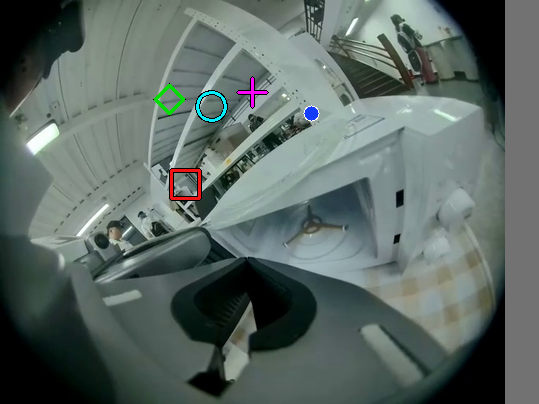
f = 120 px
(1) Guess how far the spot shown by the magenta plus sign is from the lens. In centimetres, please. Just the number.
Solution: 90.0
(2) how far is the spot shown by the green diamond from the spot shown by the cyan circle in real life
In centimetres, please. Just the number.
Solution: 47.0
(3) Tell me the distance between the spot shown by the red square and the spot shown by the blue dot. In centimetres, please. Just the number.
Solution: 539.2
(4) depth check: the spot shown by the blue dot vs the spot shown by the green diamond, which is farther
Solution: spot shown by the green diamond
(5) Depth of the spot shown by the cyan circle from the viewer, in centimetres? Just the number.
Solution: 75.9
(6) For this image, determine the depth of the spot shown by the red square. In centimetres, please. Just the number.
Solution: 482.2
